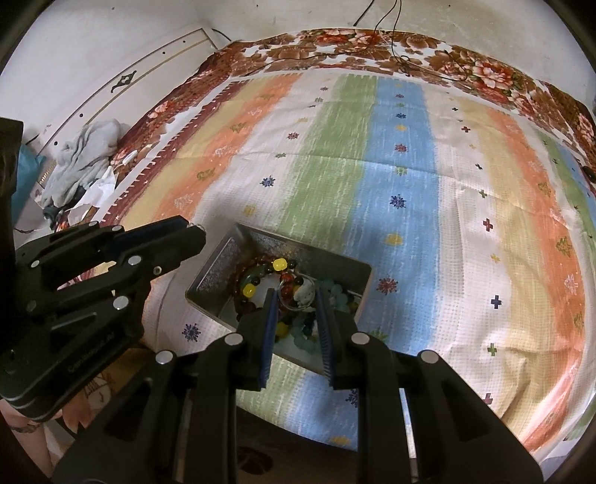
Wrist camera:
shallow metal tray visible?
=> yes
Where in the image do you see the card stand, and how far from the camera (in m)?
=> not in frame
